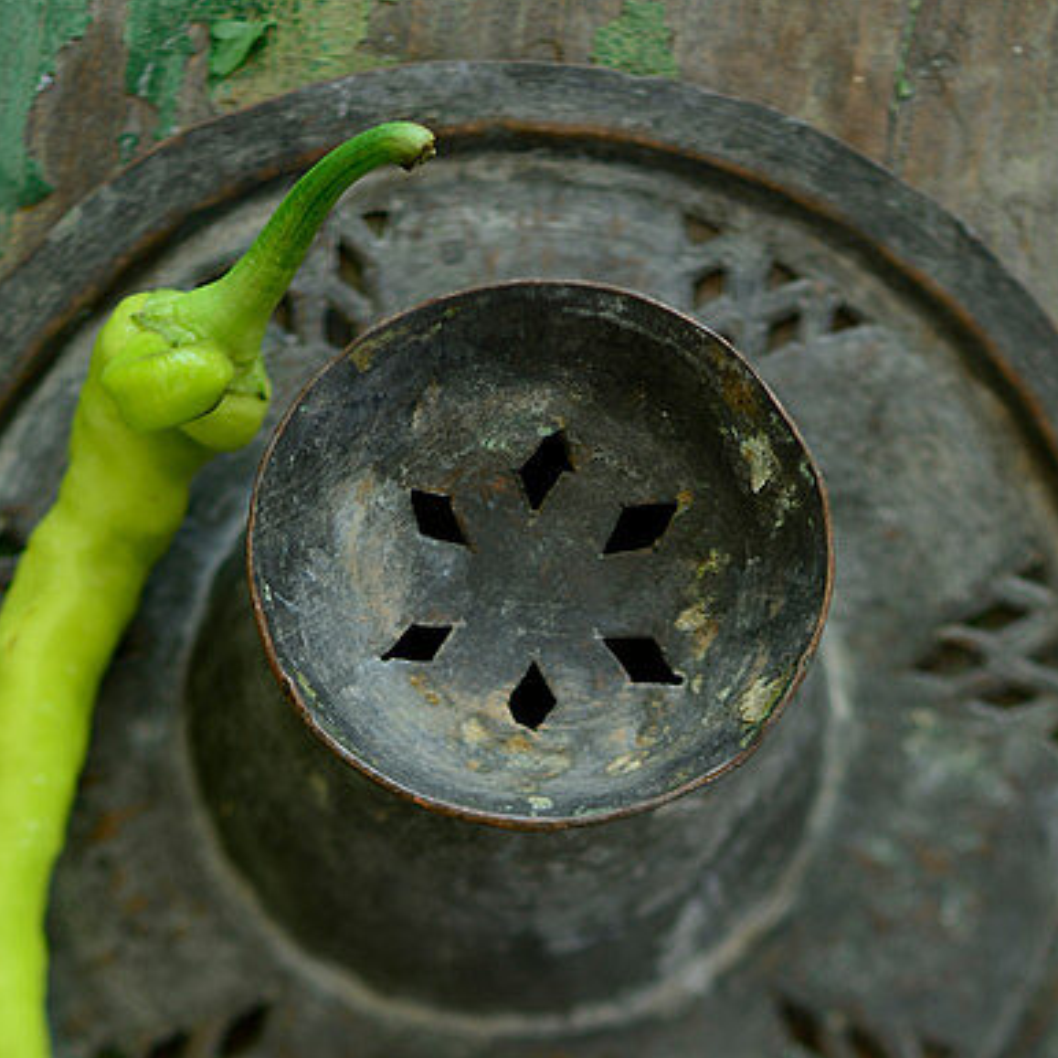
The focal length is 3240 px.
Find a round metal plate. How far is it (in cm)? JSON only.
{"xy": [766, 1031], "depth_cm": 33.5}
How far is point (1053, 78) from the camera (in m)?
0.349
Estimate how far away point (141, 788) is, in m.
0.333
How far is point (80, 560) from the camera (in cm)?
31.7
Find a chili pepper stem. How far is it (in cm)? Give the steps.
Position in the image: (294, 237)
Edge pixels: (212, 333), (401, 119)
Span in pixels = sqrt((401 - 212)**2 + (333 - 119)**2) = 286 px
True span ~ 2.7 cm
Depth = focal length * true span / span in pixels = 3240 * 2.7 / 286 = 30.6 cm
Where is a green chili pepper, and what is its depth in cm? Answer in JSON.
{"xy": [20, 834], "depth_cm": 31.7}
